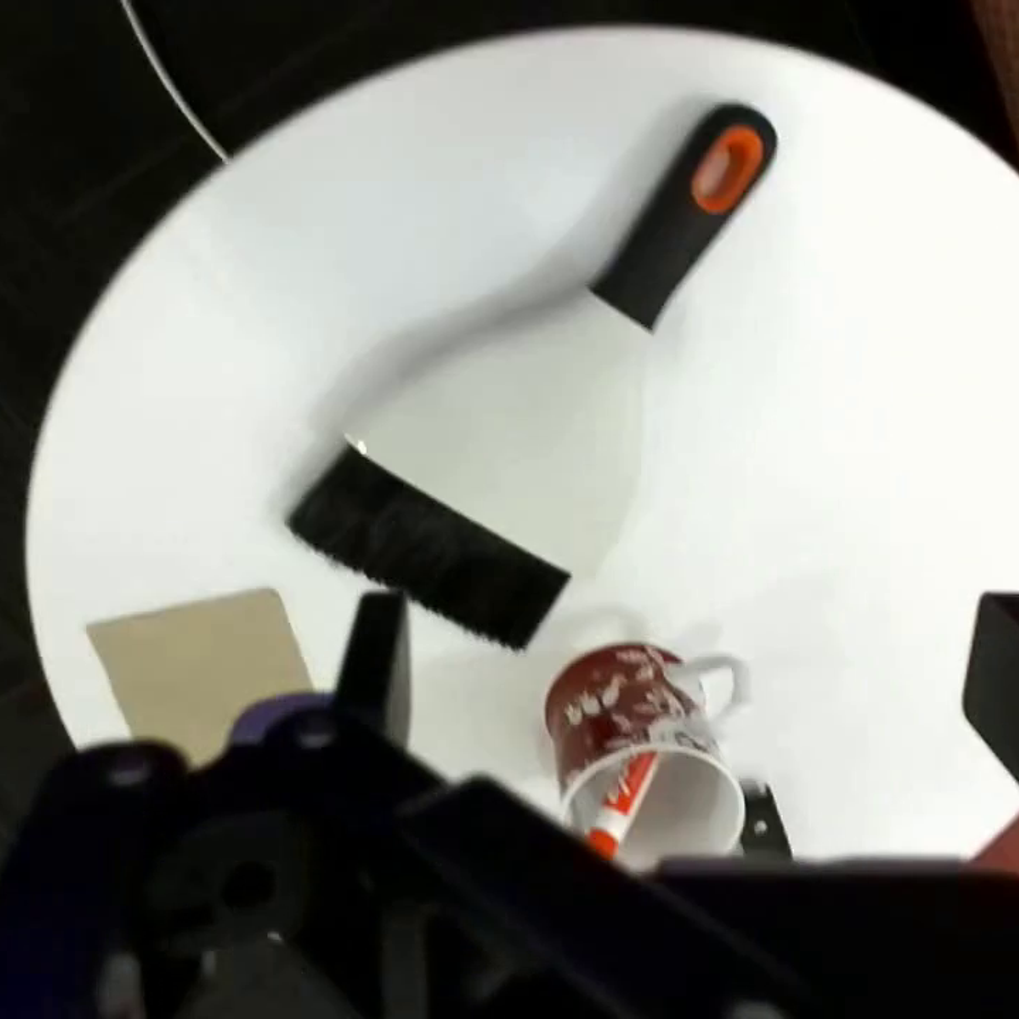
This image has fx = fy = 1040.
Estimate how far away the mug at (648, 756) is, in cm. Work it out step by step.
Physical size ≈ 8.2 cm
Endpoints: (555, 754), (721, 758)
Size in pixels = sqrt((721 - 555)^2 + (758 - 754)^2) = 166 px
Depth = focal length * physical size / size in pixels = 1040 * 8.2 / 166 = 51.4 cm
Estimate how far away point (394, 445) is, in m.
0.493
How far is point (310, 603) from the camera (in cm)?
55.3
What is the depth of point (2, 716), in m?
1.494
